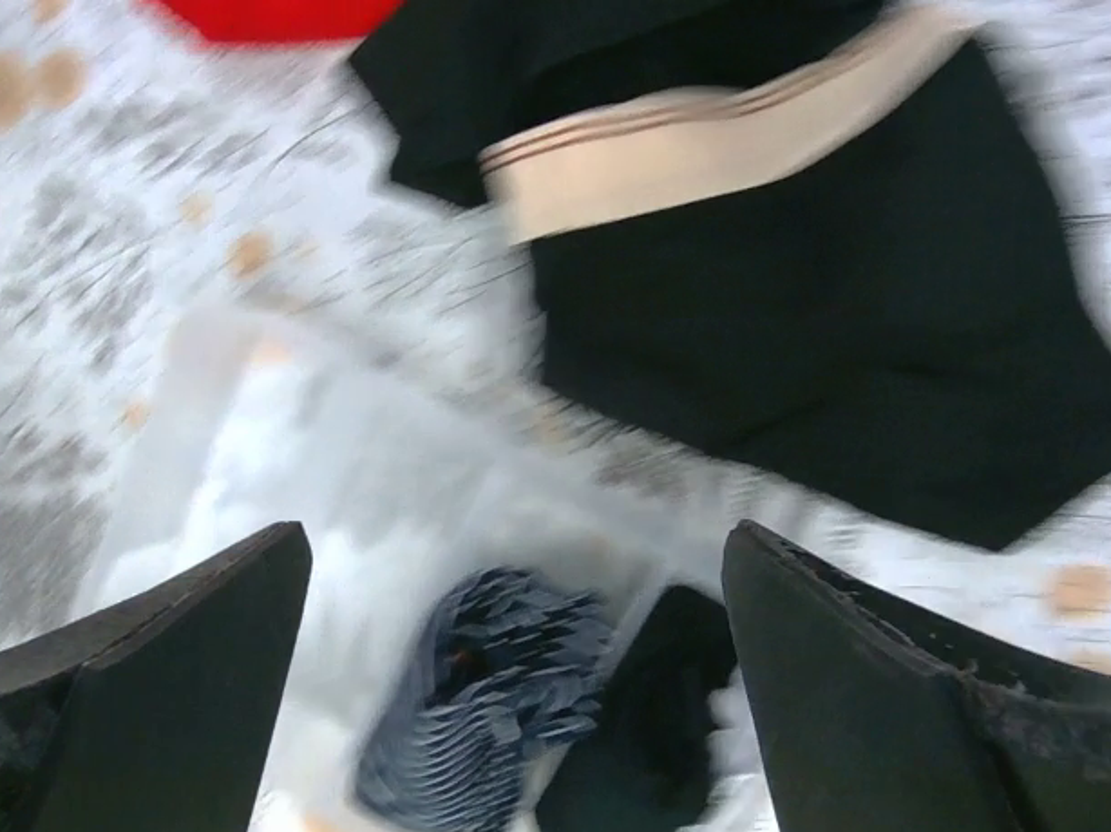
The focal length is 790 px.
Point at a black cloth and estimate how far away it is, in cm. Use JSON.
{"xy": [628, 791], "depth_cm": 26.8}
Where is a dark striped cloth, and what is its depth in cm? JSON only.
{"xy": [494, 700], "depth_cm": 28.3}
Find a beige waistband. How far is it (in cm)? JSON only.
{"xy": [670, 149], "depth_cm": 25.7}
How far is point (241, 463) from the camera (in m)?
0.382
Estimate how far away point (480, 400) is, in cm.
34.5
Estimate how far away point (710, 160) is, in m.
0.259
